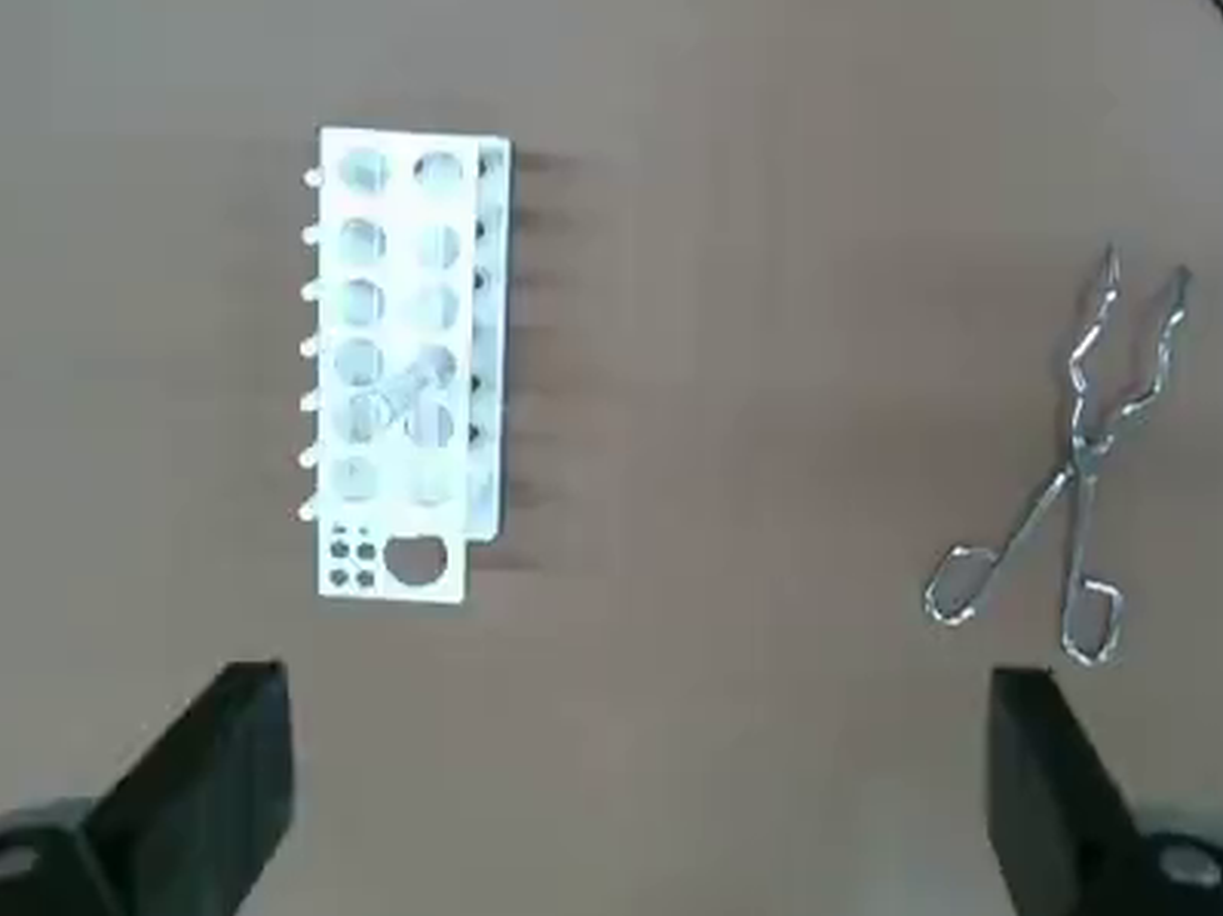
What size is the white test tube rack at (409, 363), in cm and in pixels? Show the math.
True size ≈ 22.0 cm
Opposite edges: (398, 598), (411, 132)
Size in the image = √((411 - 398)² + (598 - 132)²) = 466 px
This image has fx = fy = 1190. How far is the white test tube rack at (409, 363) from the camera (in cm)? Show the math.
Depth = focal length · true size / size in the image = 1190 · 22.0 / 466 = 56.2 cm
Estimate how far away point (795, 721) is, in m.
0.68
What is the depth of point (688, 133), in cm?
63.2
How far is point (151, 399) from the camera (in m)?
0.65
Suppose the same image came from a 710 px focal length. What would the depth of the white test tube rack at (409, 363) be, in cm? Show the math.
Depth = focal length · true size / size in the image = 710 · 22.0 / 466 = 33.5 cm
